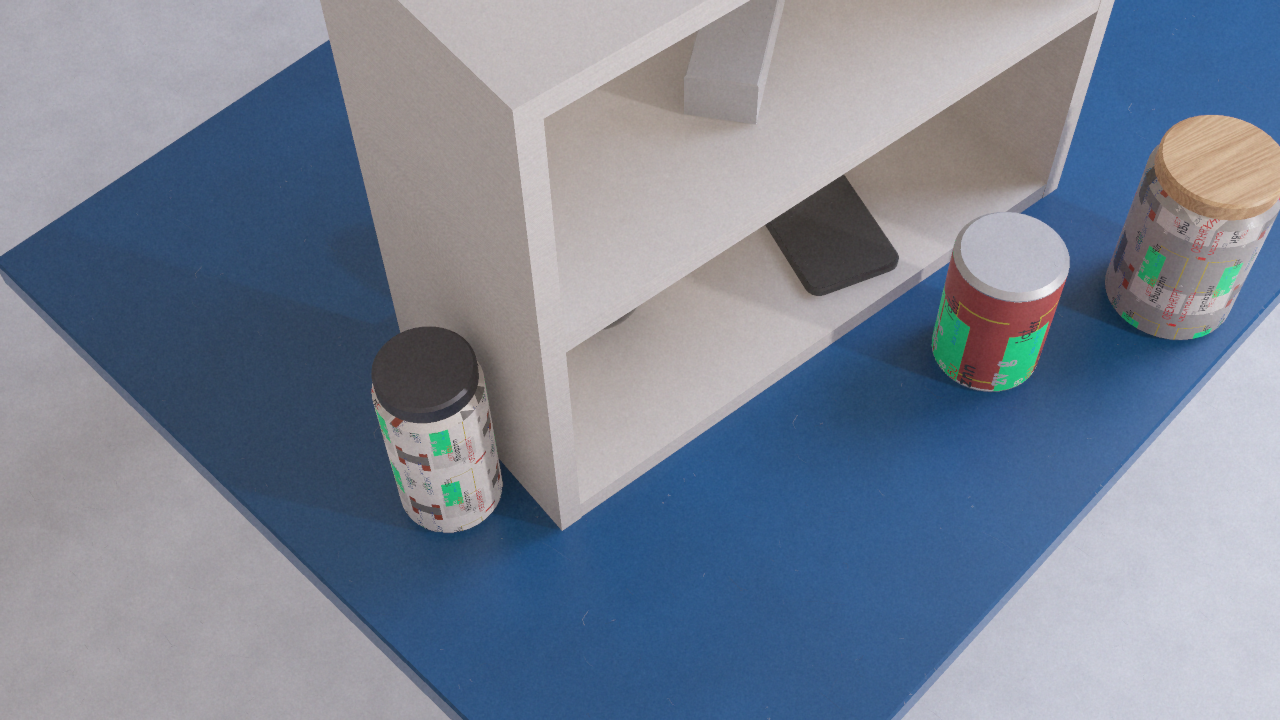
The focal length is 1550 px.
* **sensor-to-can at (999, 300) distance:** 97.7 cm.
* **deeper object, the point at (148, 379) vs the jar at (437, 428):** The point at (148, 379).
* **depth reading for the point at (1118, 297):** 108.4 cm.
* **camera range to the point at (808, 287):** 108.9 cm.
